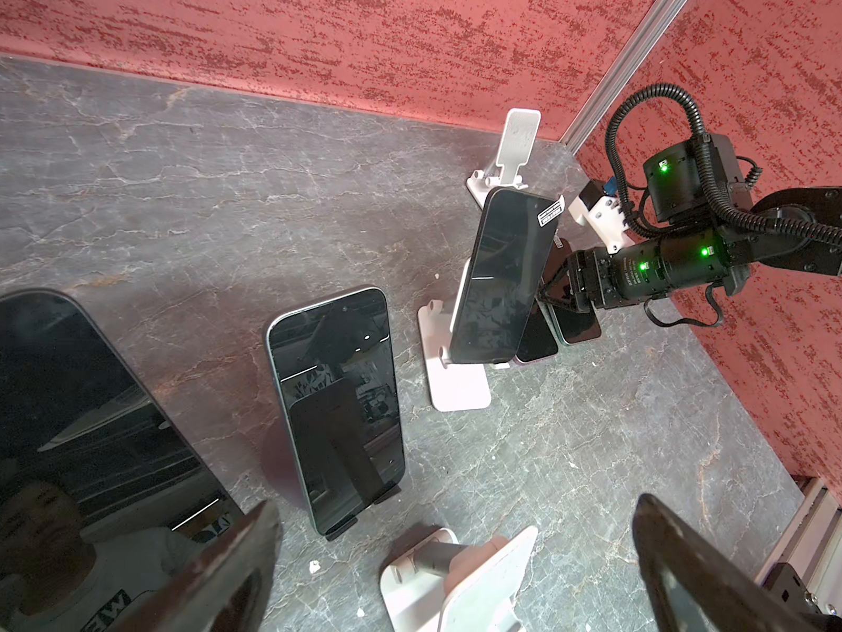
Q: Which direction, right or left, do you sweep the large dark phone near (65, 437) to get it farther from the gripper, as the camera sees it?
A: Left
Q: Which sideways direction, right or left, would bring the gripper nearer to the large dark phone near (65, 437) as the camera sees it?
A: Left
